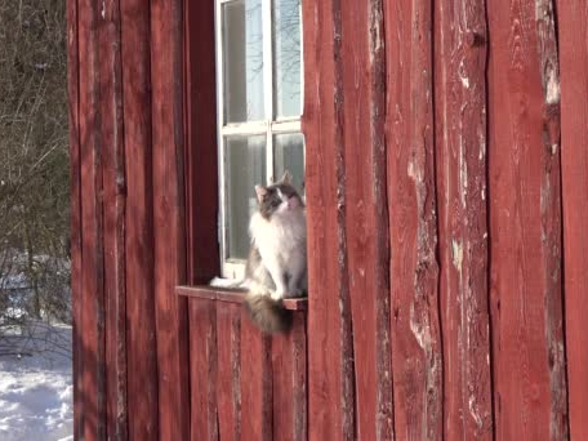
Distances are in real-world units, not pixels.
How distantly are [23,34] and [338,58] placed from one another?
9039mm

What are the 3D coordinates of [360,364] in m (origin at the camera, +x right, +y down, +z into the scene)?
(0.23, 0.51, 3.53)

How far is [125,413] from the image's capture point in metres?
5.30

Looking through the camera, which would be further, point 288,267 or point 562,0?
point 288,267

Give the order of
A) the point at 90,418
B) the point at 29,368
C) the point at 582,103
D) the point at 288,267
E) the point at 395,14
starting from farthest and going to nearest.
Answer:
the point at 29,368 > the point at 90,418 > the point at 288,267 > the point at 395,14 > the point at 582,103

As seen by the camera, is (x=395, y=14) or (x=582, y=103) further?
(x=395, y=14)

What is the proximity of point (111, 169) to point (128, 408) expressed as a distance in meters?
1.28

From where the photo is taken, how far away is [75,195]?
19.3ft

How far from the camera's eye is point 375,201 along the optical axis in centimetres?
341

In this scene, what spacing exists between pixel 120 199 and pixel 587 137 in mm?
3153

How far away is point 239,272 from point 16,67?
26.4ft

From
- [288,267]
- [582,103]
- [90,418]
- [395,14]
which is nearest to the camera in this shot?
[582,103]

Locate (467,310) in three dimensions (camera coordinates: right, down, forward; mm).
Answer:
(524, 271, 3010)

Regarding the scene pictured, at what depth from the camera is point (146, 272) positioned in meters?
5.02

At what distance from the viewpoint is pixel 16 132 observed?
1131 cm

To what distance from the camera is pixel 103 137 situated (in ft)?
17.8

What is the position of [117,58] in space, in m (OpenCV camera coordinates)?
(-0.93, -0.85, 5.26)

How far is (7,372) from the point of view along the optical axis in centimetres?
1021

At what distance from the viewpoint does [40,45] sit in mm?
11918

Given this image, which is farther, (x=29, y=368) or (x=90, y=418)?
(x=29, y=368)

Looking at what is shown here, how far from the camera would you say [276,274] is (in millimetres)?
3926

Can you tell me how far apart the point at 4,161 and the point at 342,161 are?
8.15m

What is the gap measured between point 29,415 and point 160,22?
4.81 metres
